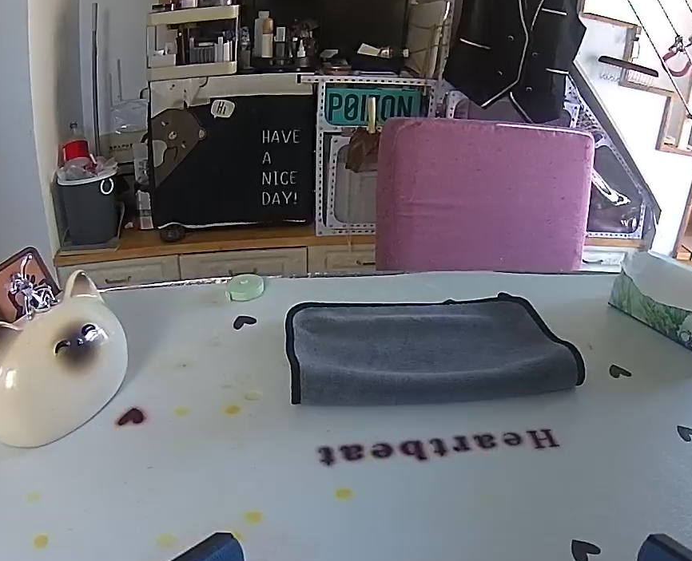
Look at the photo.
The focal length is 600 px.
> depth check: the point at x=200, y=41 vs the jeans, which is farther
No jeans visible
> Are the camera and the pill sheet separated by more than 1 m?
Not found
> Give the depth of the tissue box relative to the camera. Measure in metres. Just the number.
0.66
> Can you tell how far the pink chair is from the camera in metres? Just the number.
1.97
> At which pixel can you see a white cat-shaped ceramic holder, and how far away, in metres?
x=47, y=369, 0.49 m
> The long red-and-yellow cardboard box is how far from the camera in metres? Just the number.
No long red-and-yellow cardboard box visible
